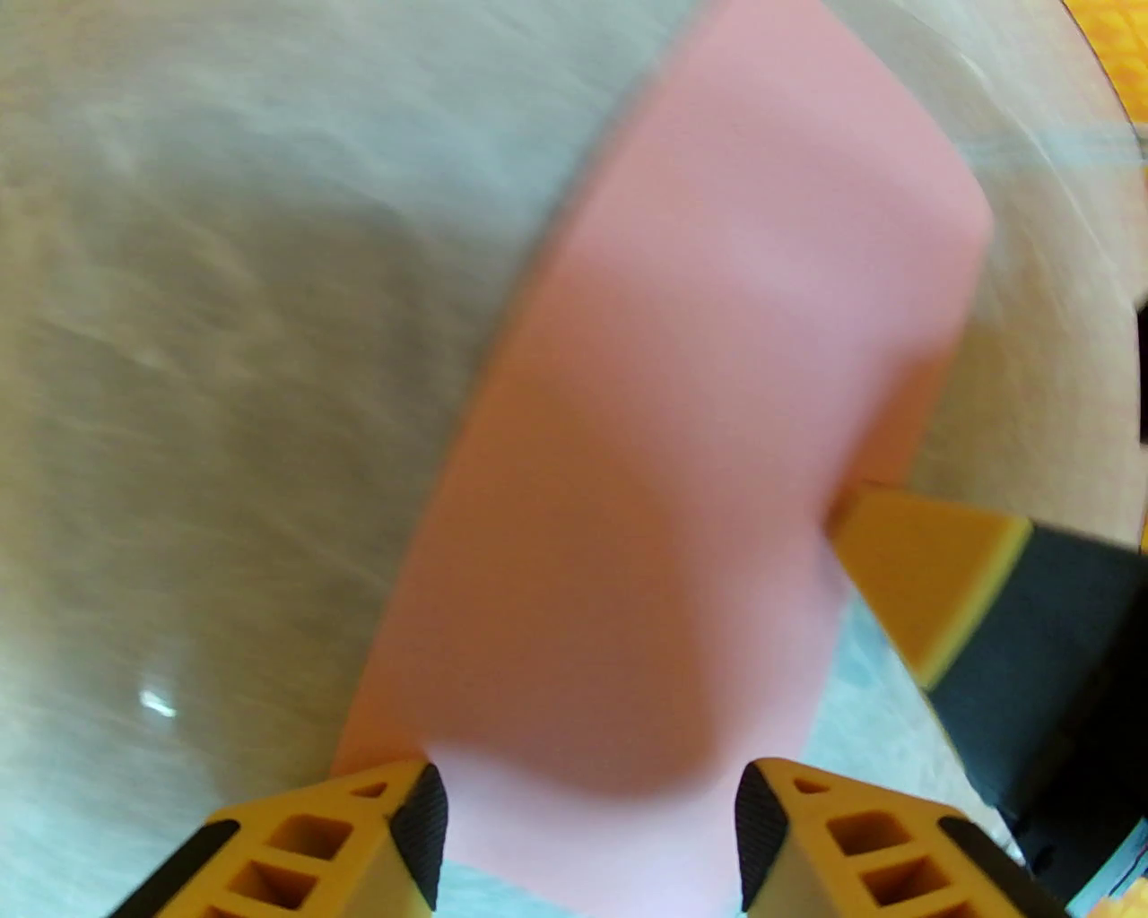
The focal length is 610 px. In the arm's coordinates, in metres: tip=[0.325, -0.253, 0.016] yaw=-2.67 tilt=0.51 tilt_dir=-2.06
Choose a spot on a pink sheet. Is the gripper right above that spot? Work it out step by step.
Pink sheet: at (612, 619)
Where the gripper would land: (523, 738)
Offset right in the image ≈ 0.016 m
Offset up in the image ≈ 0.021 m
Image right, in the arm's axes = (cos(yaw), sin(yaw)) = (cos(-2.67), sin(-2.67)) = (-0.891, -0.454)
Image up, in the arm's axes = (-sin(yaw), cos(yaw)) = (0.454, -0.891)
Move = offset right * image right + offset up * image up = 0.016 * (-0.891, -0.454) + 0.021 * (0.454, -0.891) = (-0.005, -0.026) m
New position = tip + move = (0.325, -0.253) + (-0.005, -0.026) = (0.320, -0.279) m
Length of the move = sqrt((-0.005)^2 + (-0.026)^2) = 0.026 m
Lined up (within 0.02 m)? 0.026 >= 0.02, so no
